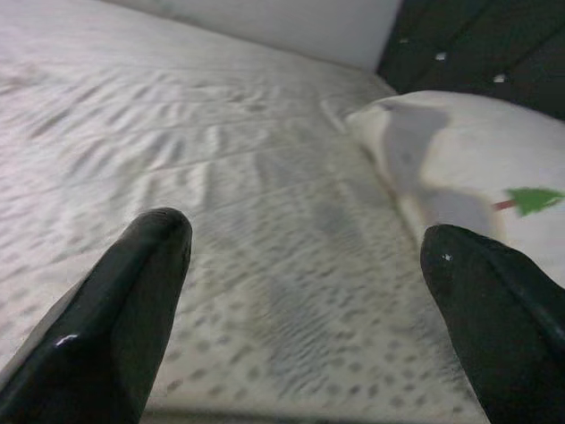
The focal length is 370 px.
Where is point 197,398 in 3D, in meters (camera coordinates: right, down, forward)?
(-0.053, 0.117, 0.229)

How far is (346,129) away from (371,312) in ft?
1.68

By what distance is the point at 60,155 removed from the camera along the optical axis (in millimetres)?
409

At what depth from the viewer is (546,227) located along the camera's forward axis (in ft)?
1.02

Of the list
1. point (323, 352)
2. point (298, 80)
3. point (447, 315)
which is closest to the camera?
point (447, 315)

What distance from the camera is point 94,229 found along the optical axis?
32.4cm

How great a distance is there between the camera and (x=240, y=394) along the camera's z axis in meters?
0.24

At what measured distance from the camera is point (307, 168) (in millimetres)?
557

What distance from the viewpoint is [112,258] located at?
0.07 metres

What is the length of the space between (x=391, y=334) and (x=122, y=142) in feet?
1.27

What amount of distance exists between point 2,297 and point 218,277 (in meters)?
0.15

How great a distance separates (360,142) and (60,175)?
501mm

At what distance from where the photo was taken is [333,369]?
27.2 cm

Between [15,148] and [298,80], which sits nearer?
[15,148]

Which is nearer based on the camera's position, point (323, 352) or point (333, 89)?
point (323, 352)

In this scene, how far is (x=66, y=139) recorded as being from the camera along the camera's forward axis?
1.442 feet

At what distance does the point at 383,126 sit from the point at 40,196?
1.611 feet

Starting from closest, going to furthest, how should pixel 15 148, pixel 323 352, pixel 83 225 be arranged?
pixel 323 352, pixel 83 225, pixel 15 148

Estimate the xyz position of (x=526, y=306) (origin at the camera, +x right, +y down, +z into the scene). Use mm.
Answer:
(42, 16, 62)

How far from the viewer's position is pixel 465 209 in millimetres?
372

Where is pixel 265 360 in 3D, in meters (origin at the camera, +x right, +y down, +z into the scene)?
(-0.012, 0.107, 0.263)

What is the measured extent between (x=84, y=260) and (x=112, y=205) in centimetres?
8.2

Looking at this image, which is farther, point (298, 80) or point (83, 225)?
point (298, 80)
